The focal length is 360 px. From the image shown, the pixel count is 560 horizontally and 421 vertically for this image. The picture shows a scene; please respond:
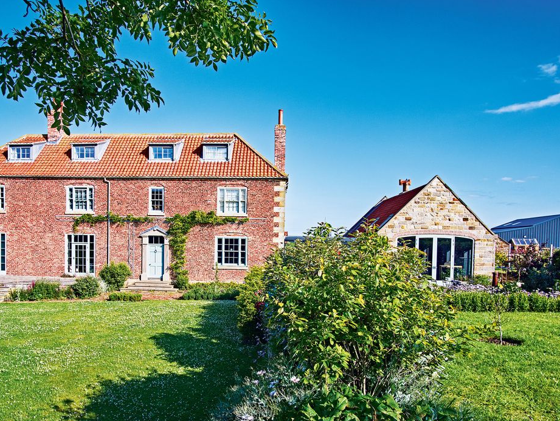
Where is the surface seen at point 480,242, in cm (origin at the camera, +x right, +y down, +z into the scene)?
(981, 159, 1926)

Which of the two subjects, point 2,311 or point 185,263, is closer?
point 2,311

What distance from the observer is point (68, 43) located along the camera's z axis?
19.1ft

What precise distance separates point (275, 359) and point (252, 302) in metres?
4.42

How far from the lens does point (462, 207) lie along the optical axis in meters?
19.2

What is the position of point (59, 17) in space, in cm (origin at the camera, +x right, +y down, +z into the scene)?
(-400, -350, 611)

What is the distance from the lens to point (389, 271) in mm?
5185

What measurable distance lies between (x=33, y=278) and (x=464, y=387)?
22.0 meters

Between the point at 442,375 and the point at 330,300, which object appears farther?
the point at 442,375

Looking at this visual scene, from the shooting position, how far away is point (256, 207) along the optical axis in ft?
69.9

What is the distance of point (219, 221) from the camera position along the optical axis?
21028mm

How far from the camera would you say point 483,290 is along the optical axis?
16.0 metres

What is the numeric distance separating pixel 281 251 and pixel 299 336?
3944 millimetres

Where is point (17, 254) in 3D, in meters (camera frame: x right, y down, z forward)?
(-15.83, 2.64, 20.15)

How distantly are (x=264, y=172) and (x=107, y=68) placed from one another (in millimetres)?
16023

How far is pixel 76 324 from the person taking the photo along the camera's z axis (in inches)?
497

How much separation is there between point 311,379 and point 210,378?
14.1ft

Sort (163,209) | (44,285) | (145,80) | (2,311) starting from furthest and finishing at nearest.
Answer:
(163,209)
(44,285)
(2,311)
(145,80)

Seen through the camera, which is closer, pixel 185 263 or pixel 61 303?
pixel 61 303

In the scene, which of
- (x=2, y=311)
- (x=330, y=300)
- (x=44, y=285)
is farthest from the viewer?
(x=44, y=285)

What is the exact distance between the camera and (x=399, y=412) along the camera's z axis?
3.79 meters

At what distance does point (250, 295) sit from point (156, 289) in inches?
436

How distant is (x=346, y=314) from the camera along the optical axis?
478 centimetres
